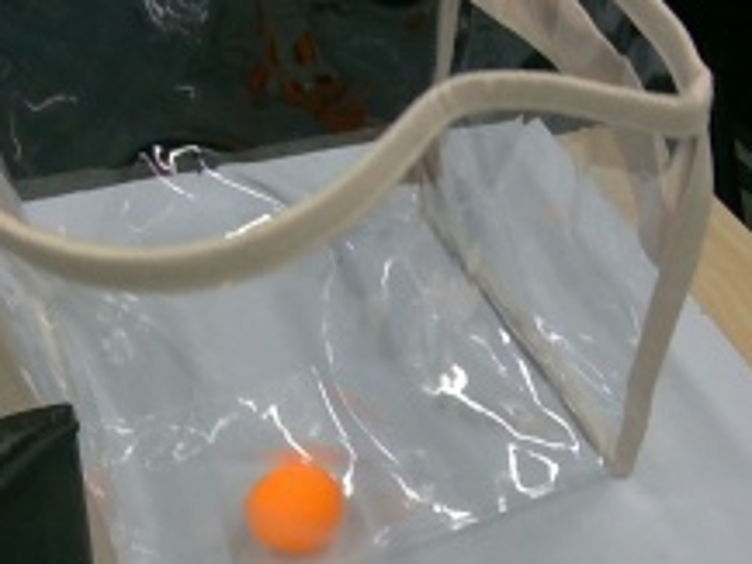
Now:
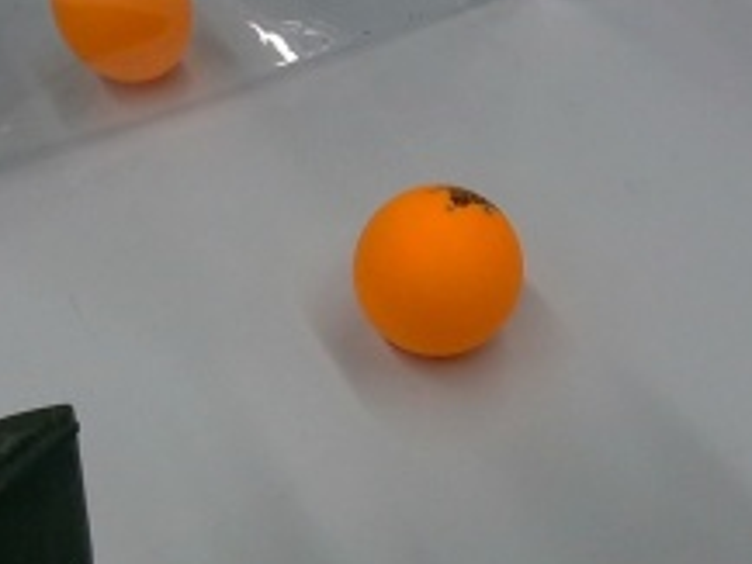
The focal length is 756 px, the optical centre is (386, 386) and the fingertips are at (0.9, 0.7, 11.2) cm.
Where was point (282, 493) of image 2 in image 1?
out of view
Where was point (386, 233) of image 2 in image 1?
out of view
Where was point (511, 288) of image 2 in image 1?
out of view
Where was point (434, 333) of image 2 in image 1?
out of view
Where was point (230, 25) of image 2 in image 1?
[375, 509]
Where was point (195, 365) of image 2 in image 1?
out of view
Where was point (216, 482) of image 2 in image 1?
out of view
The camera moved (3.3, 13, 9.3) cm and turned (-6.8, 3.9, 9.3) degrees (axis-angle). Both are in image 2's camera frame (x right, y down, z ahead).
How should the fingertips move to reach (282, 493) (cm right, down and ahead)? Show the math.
In image 1: out of view, so can't triangulate
Depth ≈ 16.8 cm
Right of the camera = (x - centre x) · depth / focal length = (282 - 386) · 16.8 / 756 = -2.3 cm
Down from the camera = (y - centre y) · depth / focal length = (493 - 386) · 16.8 / 756 = 2.4 cm
From the fingertips = (right, down, depth) - fingertips = (-2.3, 2.4, 16.8) - (0.9, 0.7, 11.2) = (-3.2, 1.7, 5.6) cm
Would the fingertips close on that exact spot? no
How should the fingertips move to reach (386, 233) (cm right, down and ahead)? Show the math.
In image 1: out of view, so can't triangulate
Depth ≈ 16.8 cm
Right of the camera = (x - centre x) · depth / focal length = (386 - 386) · 16.8 / 756 = 0.0 cm
Down from the camera = (y - centre y) · depth / focal length = (233 - 386) · 16.8 / 756 = -3.4 cm
From the fingertips = (right, down, depth) - fingertips = (0.0, -3.4, 16.8) - (0.9, 0.7, 11.2) = (-0.9, -4.1, 5.6) cm
Would the fingertips close on that exact spot? no
